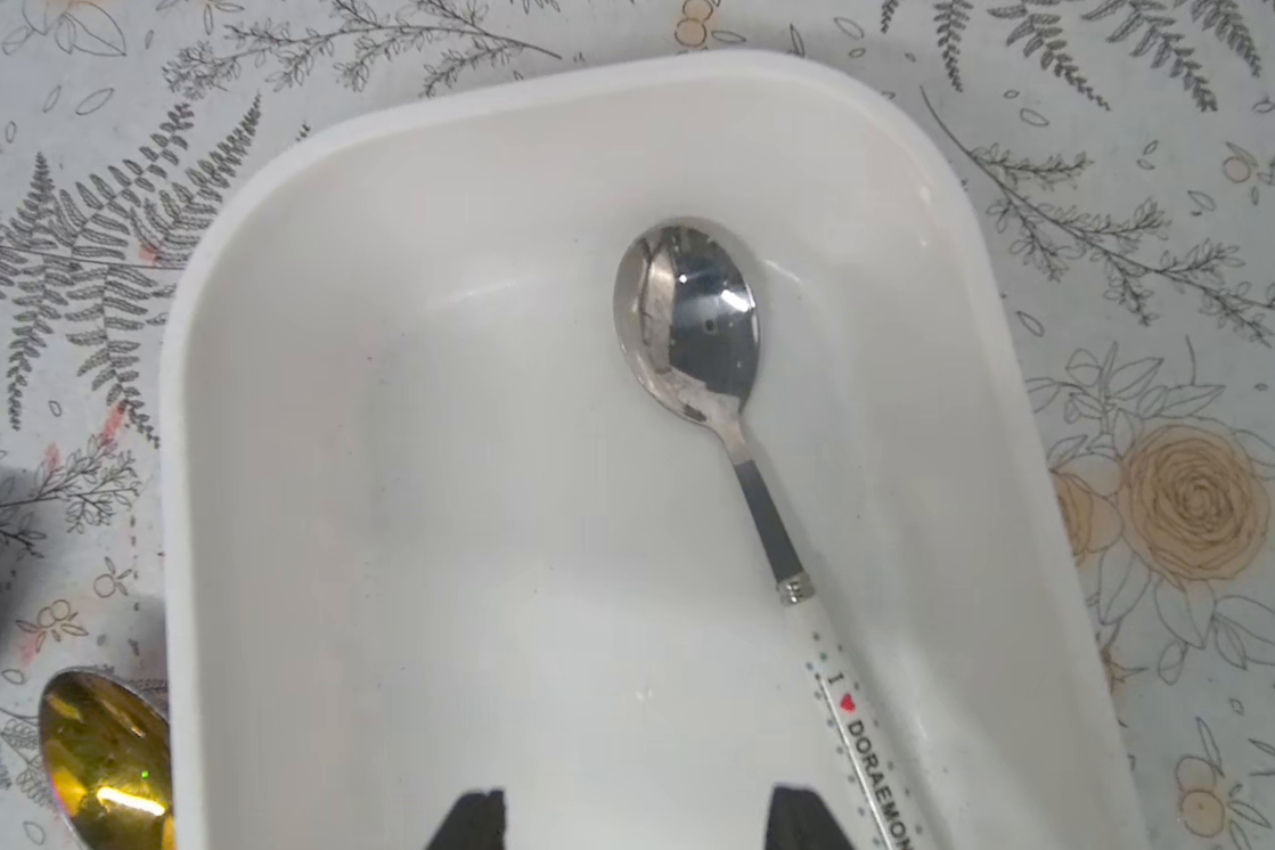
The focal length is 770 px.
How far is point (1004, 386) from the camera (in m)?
0.143
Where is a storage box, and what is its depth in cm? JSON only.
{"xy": [455, 471], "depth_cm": 20.5}
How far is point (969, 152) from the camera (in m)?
0.223
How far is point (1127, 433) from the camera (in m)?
0.206
